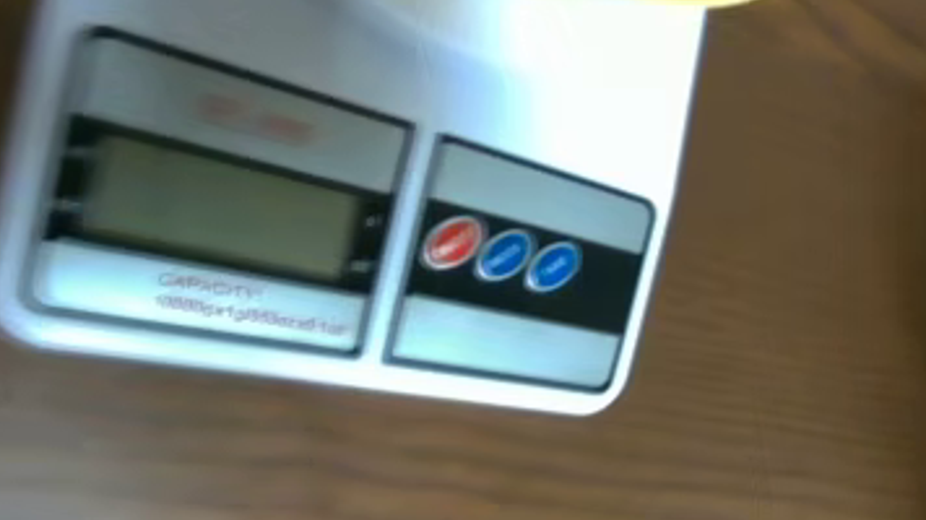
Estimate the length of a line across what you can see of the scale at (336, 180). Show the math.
Real size ≈ 15.0 cm
Edge pixels: (23, 63), (674, 175)
Size in the image = √((674 - 23)² + (175 - 63)²) = 661 px
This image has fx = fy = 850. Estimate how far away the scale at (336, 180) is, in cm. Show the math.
Distance from the camera = focal length · real size / size in the image = 850 · 15.0 / 661 = 19.3 cm
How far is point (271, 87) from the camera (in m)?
0.173
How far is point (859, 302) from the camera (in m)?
0.321
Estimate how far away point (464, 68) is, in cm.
19.6
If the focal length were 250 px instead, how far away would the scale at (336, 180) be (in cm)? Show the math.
Distance from the camera = focal length · real size / size in the image = 250 · 15.0 / 661 = 5.7 cm
